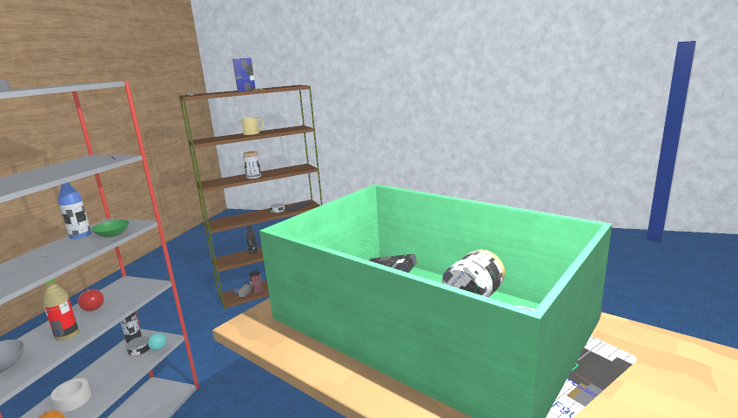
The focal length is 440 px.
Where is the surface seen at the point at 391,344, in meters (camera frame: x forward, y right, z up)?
(0.786, 0.040, -0.241)

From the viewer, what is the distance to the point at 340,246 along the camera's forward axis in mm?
1149

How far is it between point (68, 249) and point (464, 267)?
1.335 metres

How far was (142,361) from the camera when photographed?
5.529 ft

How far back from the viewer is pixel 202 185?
237.4 centimetres

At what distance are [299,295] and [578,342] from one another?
545mm

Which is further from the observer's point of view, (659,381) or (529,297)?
(529,297)

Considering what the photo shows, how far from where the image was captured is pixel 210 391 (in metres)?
1.897

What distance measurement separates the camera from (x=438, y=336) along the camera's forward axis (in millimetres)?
708

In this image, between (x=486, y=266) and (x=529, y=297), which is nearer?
(x=486, y=266)

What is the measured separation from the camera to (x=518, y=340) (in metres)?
0.614

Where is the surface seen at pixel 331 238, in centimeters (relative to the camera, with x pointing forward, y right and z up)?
(111.5, -9.6, -7.4)

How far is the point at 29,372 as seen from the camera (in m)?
1.264

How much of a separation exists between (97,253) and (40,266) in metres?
0.151

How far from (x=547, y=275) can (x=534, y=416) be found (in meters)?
0.393

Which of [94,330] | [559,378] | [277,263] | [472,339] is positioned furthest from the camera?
[94,330]

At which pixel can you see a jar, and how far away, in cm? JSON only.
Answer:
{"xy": [476, 273], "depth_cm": 78.2}

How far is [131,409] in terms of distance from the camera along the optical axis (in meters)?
1.802
